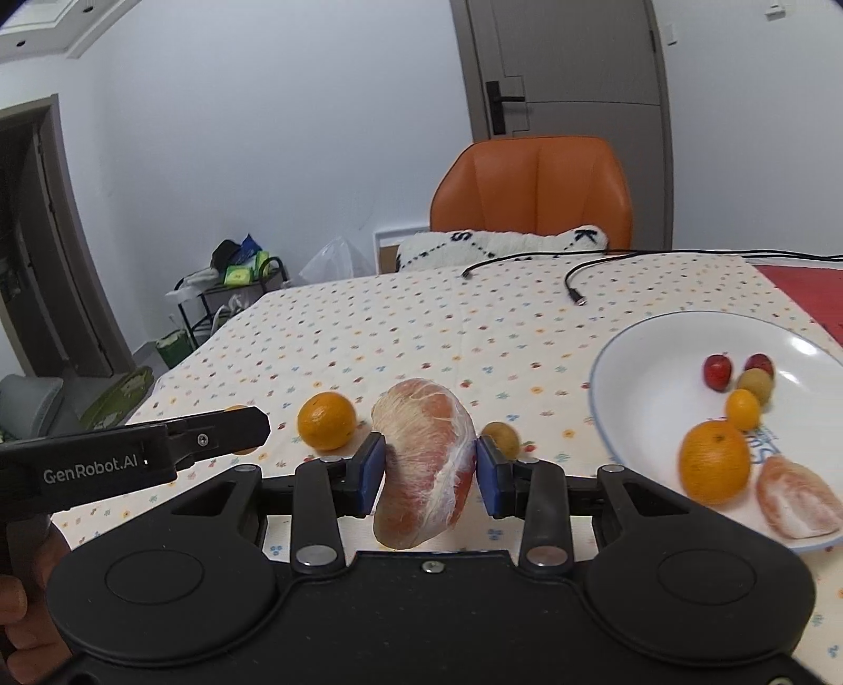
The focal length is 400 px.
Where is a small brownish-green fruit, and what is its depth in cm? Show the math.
Pixel: (513, 443)
Edges: (488, 423), (519, 452)
Size in pixels = √((519 − 488)² + (452 − 423)²) = 42 px
Actual size ≈ 2.3 cm
Depth = focal length × actual size / size in pixels = 400 × 2.3 / 42 = 21.9 cm
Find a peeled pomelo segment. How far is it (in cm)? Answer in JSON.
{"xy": [425, 427], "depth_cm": 13.6}
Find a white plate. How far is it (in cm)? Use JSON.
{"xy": [648, 395], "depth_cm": 22.5}
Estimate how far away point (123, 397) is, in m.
1.83
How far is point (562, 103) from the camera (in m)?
1.33
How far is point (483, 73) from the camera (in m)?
1.30
